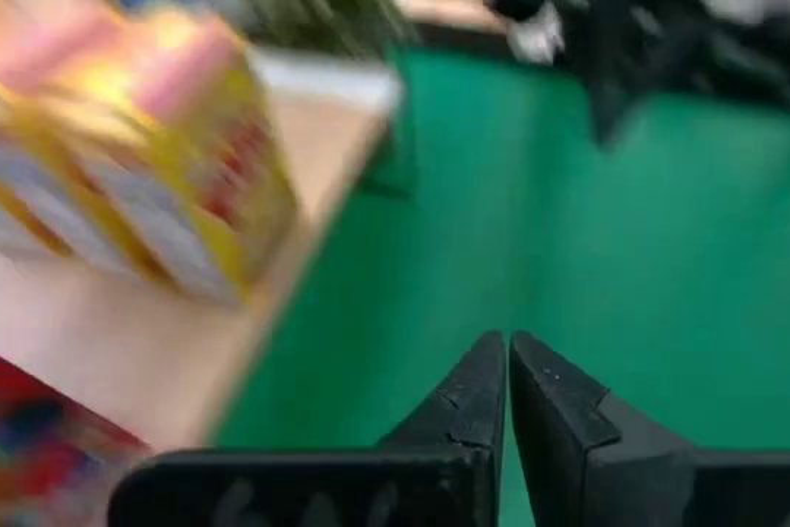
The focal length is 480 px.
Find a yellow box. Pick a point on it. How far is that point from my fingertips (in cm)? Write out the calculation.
Where the fingertips would meet: at (507, 351), depth ≈ 11.0 cm
Yellow box: at (152, 103), depth ≈ 16.9 cm
Ahead = object depth - fingertip depth = 16.9 - 11.0 = 5.9 cm
Right of the fingertips ≈ -12.2 cm
Down from the fingertips ≈ -7.9 cm
Distance = √(ahead² + right² + down²) = √(5.9² + (-12.2)² + (-7.9)²) = 15.7 cm
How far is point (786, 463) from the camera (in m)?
0.04
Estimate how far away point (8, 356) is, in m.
0.24
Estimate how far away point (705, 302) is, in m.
0.45
